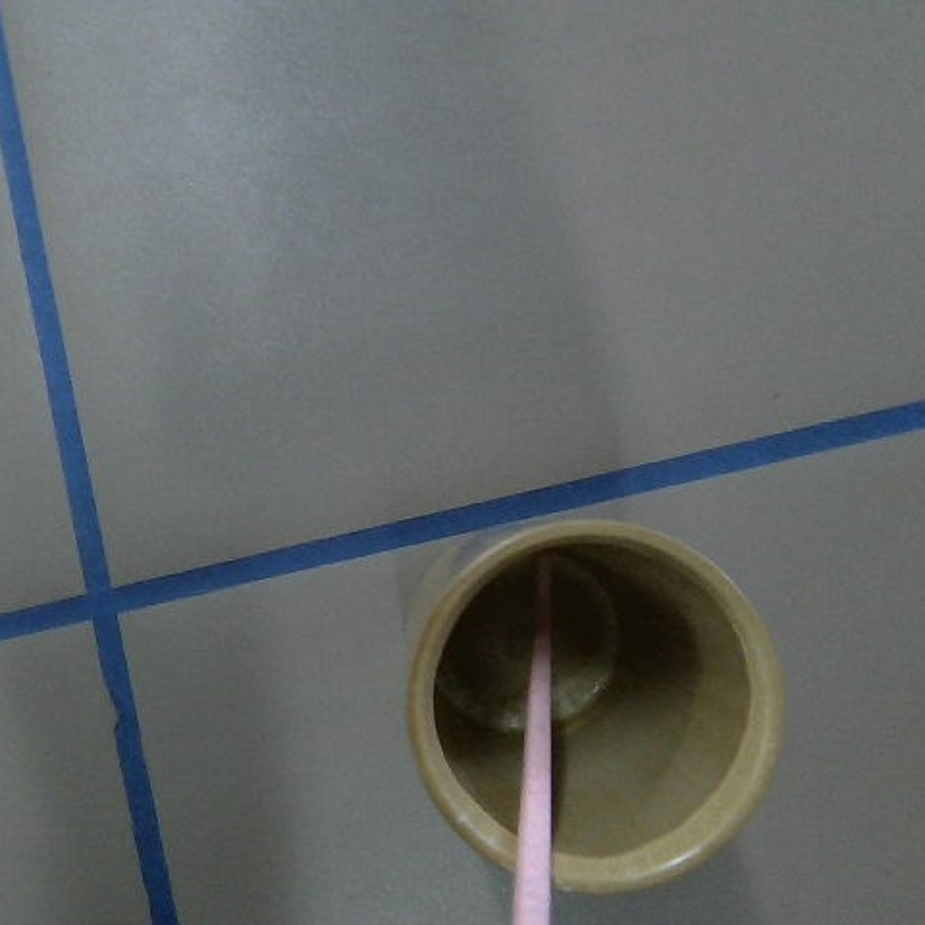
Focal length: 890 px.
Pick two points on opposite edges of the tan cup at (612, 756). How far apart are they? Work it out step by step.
Physical size ≈ 8.1 cm
Edges: (530, 529), (659, 884)
Size in pixels = sqrt((659 - 530)^2 + (884 - 529)^2) = 378 px
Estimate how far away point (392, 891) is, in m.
0.32
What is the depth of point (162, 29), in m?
0.35
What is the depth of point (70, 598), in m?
0.34
